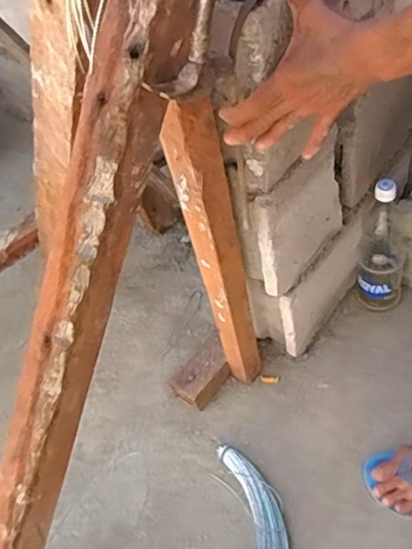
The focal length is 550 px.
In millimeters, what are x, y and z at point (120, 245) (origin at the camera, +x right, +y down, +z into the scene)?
(-74, -26, 494)

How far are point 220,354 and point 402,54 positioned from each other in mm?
656

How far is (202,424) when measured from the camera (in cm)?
97.2

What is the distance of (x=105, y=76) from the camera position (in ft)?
1.41

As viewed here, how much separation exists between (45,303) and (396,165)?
686 mm

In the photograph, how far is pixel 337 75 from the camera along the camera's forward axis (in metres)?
0.47

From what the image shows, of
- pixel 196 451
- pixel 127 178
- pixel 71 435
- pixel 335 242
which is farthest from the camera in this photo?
pixel 196 451

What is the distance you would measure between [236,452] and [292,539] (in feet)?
0.50

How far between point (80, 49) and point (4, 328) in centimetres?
85.5

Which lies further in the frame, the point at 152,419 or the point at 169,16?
the point at 152,419

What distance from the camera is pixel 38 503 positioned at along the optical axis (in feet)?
1.91

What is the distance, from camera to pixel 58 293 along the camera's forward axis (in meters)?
0.50

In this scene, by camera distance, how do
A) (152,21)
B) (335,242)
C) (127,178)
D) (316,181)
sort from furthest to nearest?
(335,242), (316,181), (127,178), (152,21)

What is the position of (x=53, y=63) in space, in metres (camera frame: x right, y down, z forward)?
(-0.139, -0.195, 0.521)

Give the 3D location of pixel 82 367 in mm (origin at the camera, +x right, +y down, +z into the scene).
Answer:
(-115, 87, 533)

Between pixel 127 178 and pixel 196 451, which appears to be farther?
pixel 196 451

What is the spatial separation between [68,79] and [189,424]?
64.4cm

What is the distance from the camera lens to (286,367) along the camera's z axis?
39.26 inches

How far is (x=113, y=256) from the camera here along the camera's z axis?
1.617 feet

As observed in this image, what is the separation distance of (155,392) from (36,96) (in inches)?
23.51

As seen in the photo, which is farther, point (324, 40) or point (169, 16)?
point (324, 40)

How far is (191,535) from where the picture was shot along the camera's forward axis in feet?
2.83

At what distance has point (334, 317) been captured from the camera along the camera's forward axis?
1037mm
